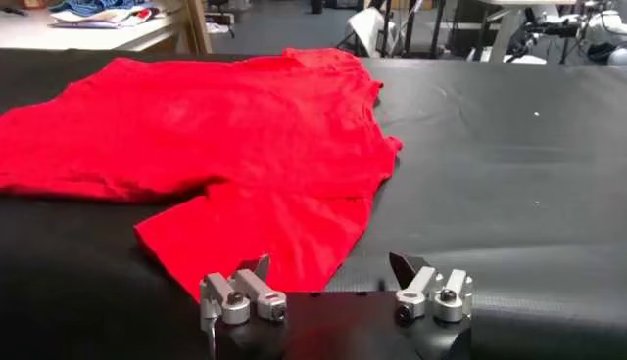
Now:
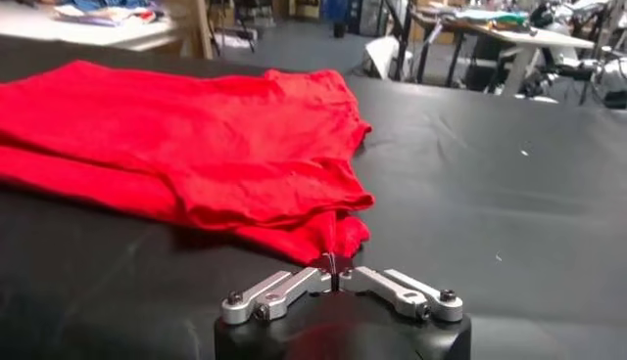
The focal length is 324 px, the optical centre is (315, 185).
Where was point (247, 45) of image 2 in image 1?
[226, 30]
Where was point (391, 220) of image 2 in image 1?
[441, 182]
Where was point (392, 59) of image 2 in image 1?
[378, 31]
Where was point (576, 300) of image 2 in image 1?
[599, 227]
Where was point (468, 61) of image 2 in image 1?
[450, 25]
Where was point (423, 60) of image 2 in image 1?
[410, 30]
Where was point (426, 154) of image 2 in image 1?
[452, 123]
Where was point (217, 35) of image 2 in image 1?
hidden
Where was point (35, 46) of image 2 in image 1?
[54, 57]
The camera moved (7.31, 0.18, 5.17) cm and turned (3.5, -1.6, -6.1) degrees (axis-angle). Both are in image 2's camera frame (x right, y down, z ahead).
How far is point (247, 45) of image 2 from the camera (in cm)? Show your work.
Match in image 1: (226, 30)
Lens distortion: small
Without the rotation = (226, 30) rotated by (-3.5, 1.6, 6.1) degrees = (253, 47)
Parallax in x = 253 − 247 = 6 px, too small to triangulate
Depth ≈ 438.3 cm
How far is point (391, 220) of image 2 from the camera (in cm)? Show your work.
Match in image 1: (441, 182)
Lens distortion: small
Without the rotation = (441, 182) rotated by (-3.5, 1.6, 6.1) degrees = (450, 216)
Parallax in x = 450 − 391 = 59 px
Pixels from centre = 450 − 315 = 135 px
Depth = (focal length × move right − pixels from centre × move ahead) ÷ parallax = (324 × 7.31 − 135 × 5.17) ÷ 59 = (2368.44 − 697.95) ÷ 59 = 1670.49 ÷ 59 = 28.3 cm
